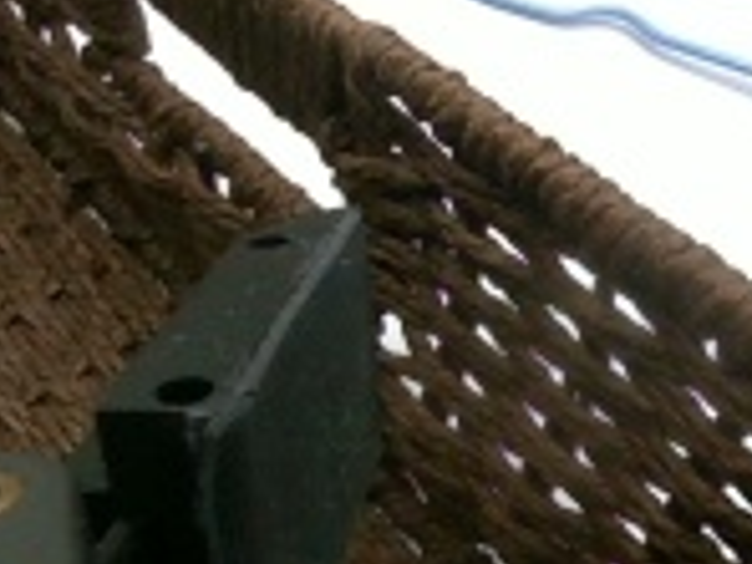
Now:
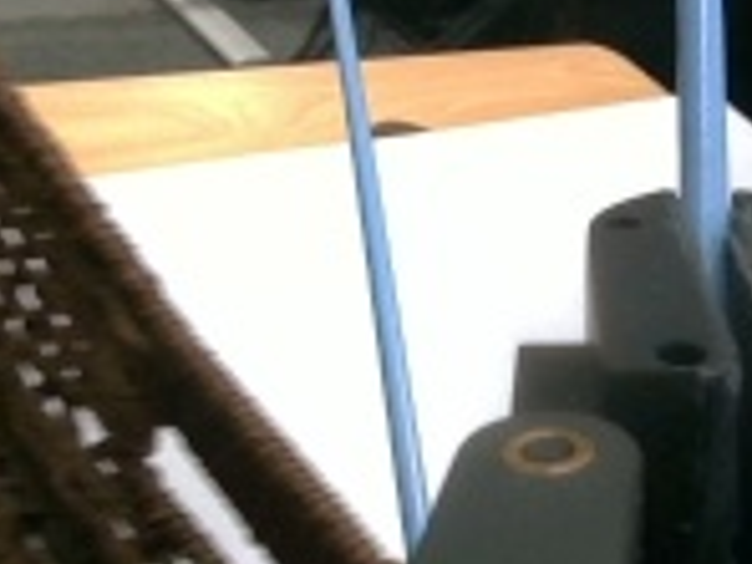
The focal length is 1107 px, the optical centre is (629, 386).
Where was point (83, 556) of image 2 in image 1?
[128, 206]
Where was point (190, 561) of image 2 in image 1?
[203, 150]
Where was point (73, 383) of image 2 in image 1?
out of view
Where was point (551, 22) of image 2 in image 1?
out of view
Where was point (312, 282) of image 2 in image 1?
out of view
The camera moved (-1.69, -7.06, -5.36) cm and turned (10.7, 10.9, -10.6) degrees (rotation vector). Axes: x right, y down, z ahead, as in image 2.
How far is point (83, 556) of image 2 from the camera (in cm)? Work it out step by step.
In image 1: (128, 206)
Lens distortion: small
Corrected for the turn = (128, 206) rotated by (-10.7, -10.9, 10.6) degrees = (-109, 288)
Shift in y = 288 - 556 = -268 px
Pixels from centre = 288 - 386 = -98 px
Depth = (focal length * move down - pixels from centre * move ahead) / shift = (1107 * (-7.06) - (-98) * (-5.36)) / (-268) = (-7815.42 - 525.28) / (-268) = -8340.7 / (-268) = 31.1 cm
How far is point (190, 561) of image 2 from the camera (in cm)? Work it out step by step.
In image 1: (203, 150)
Lens distortion: small
Corrected for the turn = (203, 150) rotated by (-10.7, -10.9, 10.6) degrees = (-6, 249)
Shift in y = 249 - 561 = -312 px
Pixels from centre = 249 - 386 = -137 px
Depth = (focal length * move down - pixels from centre * move ahead) / shift = (1107 * (-7.06) - (-137) * (-5.36)) / (-312) = (-7815.42 - 734.32) / (-312) = -8549.74 / (-312) = 27.4 cm
